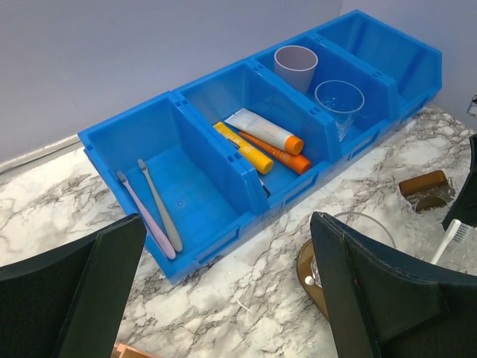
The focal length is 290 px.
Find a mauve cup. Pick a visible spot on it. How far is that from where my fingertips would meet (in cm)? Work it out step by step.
Where the fingertips would meet: at (227, 219), depth ≈ 14.9 cm
Mauve cup: at (295, 61), depth ≈ 55.4 cm
Ahead = object depth - fingertip depth = 55.4 - 14.9 = 40.5 cm
Right of the fingertips ≈ 11.1 cm
Down from the fingertips ≈ -24.9 cm
Distance = √(ahead² + right² + down²) = √(40.5² + 11.1² + (-24.9)²) = 48.8 cm
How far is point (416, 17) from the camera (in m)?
0.615
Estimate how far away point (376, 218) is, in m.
0.466
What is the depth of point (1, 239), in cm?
43.9
